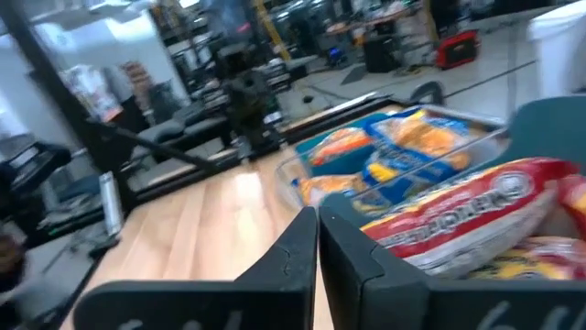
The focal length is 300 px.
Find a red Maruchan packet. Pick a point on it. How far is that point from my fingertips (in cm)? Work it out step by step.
Where the fingertips would meet: pixel (320, 217), depth ≈ 10.9 cm
Red Maruchan packet: pixel (446, 230), depth ≈ 18.2 cm
Ahead = object depth − fingertip depth = 18.2 − 10.9 = 7.3 cm
Right of the fingertips ≈ 8.5 cm
Down from the fingertips ≈ 2.1 cm
Distance = √(ahead² + right² + down²) = √(7.3² + 8.5² + 2.1²) = 11.4 cm
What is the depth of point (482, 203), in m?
0.179
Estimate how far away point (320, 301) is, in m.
0.316
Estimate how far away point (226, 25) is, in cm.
123.3
